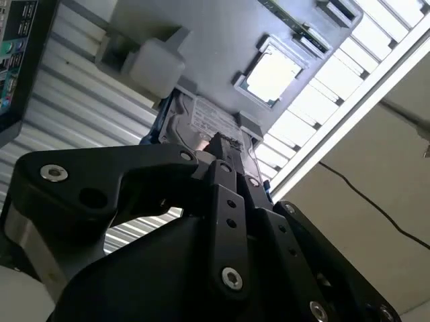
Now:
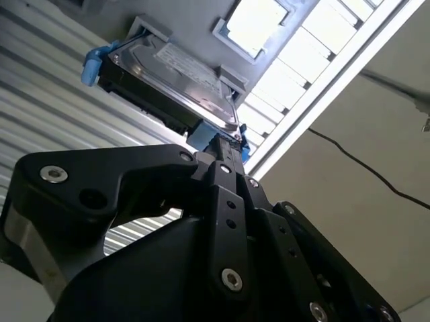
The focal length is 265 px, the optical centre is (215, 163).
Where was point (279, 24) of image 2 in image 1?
[294, 78]
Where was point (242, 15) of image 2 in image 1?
[261, 72]
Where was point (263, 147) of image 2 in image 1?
[276, 179]
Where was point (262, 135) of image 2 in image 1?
[275, 168]
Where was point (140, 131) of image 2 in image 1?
hidden
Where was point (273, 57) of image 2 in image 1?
[287, 104]
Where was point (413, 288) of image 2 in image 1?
[415, 290]
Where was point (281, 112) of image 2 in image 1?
[293, 148]
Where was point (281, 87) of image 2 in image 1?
[293, 128]
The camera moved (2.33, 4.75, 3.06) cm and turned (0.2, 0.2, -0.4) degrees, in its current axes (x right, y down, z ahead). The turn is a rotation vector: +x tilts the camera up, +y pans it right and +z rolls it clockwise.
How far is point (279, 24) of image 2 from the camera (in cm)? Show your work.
In image 1: (294, 78)
Lens distortion: small
With the camera's turn undone = (294, 78) rotated by (-0.2, -0.2, 0.4) degrees = (293, 80)
Shift in y = 80 - 24 = 56 px
Pixels from centre = 80 - 163 = -83 px
Depth = (focal length * move down - pixels from centre * move ahead) / shift = (265 * 4.75 - (-83) * 3.06) / 56 = (1258.75 - (-253.98)) / 56 = 1512.73 / 56 = 27.0 cm
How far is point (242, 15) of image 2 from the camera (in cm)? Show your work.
In image 1: (261, 72)
Lens distortion: small
With the camera's turn undone = (261, 72) rotated by (-0.2, -0.2, 0.4) degrees = (261, 73)
Shift in y = 73 - 15 = 58 px
Pixels from centre = 73 - 163 = -90 px
Depth = (focal length * move down - pixels from centre * move ahead) / shift = (265 * 4.75 - (-90) * 3.06) / 58 = (1258.75 - (-275.4)) / 58 = 1534.15 / 58 = 26.5 cm
